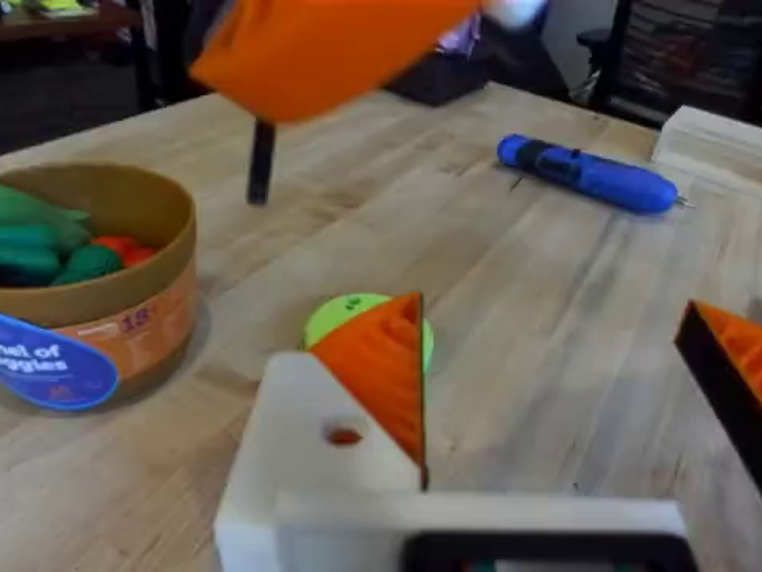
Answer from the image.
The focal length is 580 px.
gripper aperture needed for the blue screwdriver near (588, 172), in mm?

46 mm

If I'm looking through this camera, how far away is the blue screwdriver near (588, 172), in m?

0.658 m

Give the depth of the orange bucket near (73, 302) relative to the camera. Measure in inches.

11.0 in

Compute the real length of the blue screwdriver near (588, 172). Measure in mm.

213 mm

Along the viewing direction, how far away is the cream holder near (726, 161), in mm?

761 mm

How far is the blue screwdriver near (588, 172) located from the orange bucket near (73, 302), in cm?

54.2 cm

